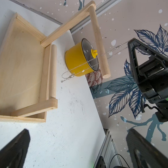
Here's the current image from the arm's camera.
What move in the gripper's own frame would carry the fingertips to the round crossbar located at (100,39)? Measure in centimeters. 5.3 to the right, 5.1 up and 19.2 forward
